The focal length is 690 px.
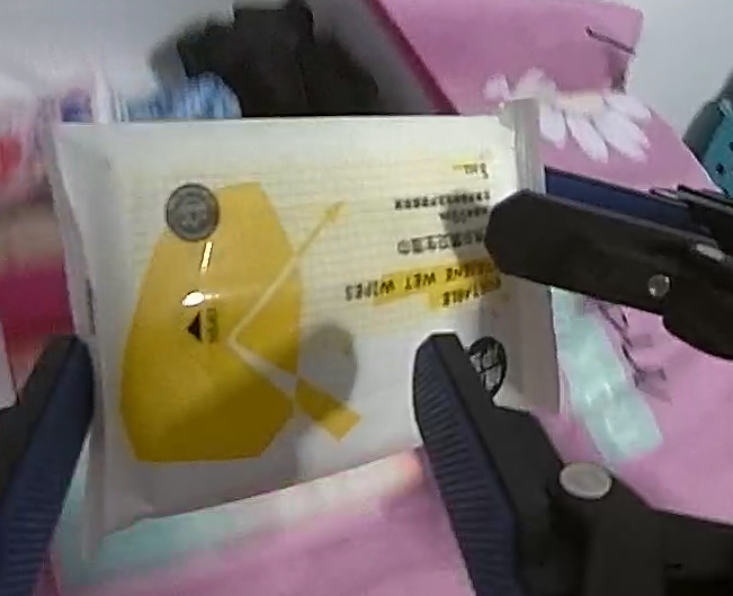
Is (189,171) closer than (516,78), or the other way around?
(189,171)

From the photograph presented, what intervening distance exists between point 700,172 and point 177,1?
16.90 inches

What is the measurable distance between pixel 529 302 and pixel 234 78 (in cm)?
21.1

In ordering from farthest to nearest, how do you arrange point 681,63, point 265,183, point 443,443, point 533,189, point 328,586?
1. point 681,63
2. point 328,586
3. point 533,189
4. point 265,183
5. point 443,443

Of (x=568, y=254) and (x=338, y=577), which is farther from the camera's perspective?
(x=338, y=577)

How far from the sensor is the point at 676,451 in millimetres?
358

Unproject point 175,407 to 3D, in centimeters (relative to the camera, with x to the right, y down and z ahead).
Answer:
(-3.4, 2.0, 12.1)

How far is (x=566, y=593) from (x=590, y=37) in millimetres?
579

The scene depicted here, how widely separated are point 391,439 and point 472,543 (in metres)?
0.05

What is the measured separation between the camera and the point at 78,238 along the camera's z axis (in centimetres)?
11.4

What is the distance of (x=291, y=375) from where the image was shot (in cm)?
13.2

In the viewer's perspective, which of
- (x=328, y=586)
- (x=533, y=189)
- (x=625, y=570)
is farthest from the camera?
(x=328, y=586)

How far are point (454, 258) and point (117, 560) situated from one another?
0.423 ft

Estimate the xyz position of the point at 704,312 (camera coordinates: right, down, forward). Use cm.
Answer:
(6.9, 0.5, 13.0)

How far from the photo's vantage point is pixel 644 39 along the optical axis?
656 mm

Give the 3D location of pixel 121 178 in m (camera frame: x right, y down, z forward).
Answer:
(-0.044, -0.021, 0.117)

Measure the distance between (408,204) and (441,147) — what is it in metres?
0.02

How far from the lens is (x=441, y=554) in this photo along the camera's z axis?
11.02 inches

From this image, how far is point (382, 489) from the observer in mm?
234

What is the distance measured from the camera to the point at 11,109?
29.8 cm

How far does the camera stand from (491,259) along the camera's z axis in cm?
15.5

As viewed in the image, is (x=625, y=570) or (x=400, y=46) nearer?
(x=625, y=570)

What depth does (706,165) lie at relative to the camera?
0.89 meters
